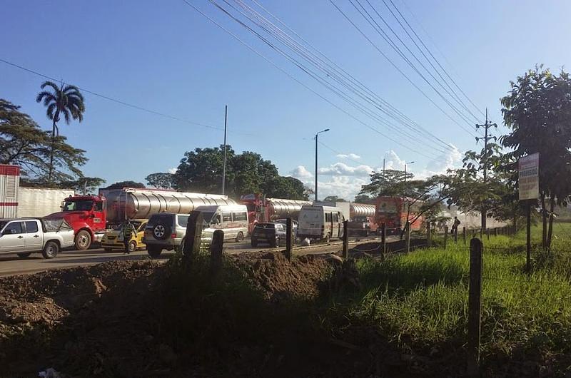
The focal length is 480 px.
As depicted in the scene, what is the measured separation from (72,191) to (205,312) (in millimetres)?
31102

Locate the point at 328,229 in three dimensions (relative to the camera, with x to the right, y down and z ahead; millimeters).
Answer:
(2817, 2631, 31062)

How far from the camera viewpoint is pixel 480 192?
17484 millimetres

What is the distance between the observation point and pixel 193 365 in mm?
5582

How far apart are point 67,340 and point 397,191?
16.2 m

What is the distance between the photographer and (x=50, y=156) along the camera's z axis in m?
42.8

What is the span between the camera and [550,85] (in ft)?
39.3

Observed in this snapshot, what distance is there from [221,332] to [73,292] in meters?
2.85

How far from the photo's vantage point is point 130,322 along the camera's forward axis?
20.5 ft

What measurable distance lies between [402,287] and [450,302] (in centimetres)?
112

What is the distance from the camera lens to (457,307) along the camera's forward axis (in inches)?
235

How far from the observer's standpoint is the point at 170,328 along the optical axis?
590cm

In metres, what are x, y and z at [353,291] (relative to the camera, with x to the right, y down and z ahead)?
(0.98, 1.47, 6.82)

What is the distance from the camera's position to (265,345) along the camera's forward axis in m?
5.84

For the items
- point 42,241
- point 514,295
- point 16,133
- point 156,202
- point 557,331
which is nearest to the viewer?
point 557,331

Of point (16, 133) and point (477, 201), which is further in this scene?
point (16, 133)

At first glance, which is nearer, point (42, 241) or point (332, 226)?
point (42, 241)

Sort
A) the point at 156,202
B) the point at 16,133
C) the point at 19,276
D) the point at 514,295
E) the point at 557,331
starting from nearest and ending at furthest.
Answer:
the point at 557,331 < the point at 514,295 < the point at 19,276 < the point at 156,202 < the point at 16,133

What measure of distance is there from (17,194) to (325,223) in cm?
1777

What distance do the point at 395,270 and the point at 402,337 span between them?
258 centimetres

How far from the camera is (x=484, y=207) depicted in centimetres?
3089

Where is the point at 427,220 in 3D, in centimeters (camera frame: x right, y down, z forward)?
(589, 131, 1970)

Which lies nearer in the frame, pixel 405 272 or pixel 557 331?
pixel 557 331
